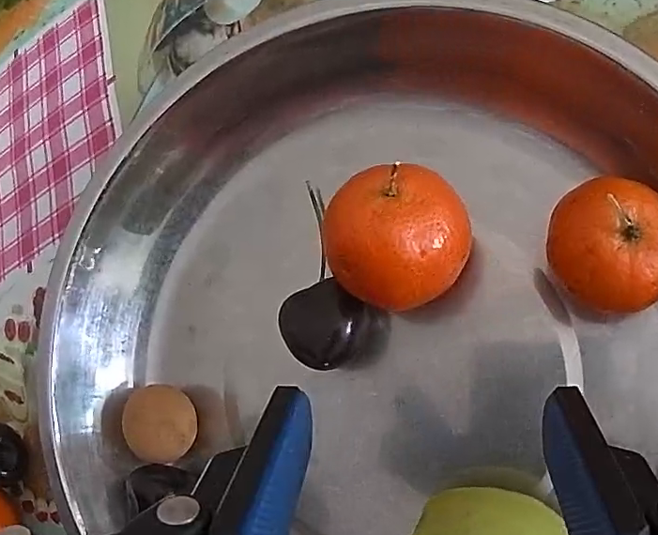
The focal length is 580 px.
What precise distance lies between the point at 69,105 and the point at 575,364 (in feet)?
0.808

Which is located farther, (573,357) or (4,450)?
(4,450)

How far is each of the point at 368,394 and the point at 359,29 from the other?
115 millimetres

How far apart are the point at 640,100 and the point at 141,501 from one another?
195mm

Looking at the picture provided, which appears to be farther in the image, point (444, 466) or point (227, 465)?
point (444, 466)

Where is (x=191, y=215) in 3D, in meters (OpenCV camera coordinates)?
(-0.051, -0.019, 0.205)

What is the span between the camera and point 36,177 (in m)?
0.253

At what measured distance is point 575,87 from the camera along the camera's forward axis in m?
0.151

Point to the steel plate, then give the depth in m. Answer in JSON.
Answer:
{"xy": [116, 210], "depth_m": 0.193}

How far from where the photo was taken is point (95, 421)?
0.625ft

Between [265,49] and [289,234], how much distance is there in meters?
0.063

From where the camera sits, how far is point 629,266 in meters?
0.130

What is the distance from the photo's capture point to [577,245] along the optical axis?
5.40 inches

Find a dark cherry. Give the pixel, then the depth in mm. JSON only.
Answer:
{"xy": [323, 328], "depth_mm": 163}

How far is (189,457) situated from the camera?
195 mm

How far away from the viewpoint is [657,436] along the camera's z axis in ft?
0.464

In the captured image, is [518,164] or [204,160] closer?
[518,164]

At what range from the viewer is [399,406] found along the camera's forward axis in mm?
173

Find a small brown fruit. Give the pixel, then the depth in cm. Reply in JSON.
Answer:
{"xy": [159, 423], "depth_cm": 18.0}

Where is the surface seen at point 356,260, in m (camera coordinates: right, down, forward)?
(0.007, -0.002, 0.149)
